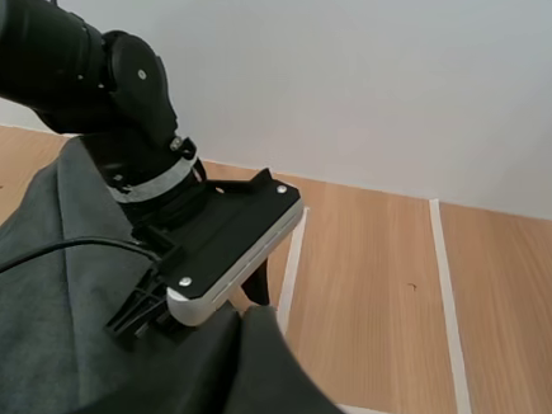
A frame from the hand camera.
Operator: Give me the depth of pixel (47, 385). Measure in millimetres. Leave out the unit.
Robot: 390
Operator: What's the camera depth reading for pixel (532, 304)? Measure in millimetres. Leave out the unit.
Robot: 502
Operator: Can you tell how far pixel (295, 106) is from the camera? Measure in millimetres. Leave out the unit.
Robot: 568
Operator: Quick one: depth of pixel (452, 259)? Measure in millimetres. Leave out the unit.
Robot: 543
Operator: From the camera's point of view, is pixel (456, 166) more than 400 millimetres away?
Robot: Yep
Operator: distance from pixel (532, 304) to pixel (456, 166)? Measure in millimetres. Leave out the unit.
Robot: 179
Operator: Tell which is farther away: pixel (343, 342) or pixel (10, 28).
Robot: pixel (343, 342)
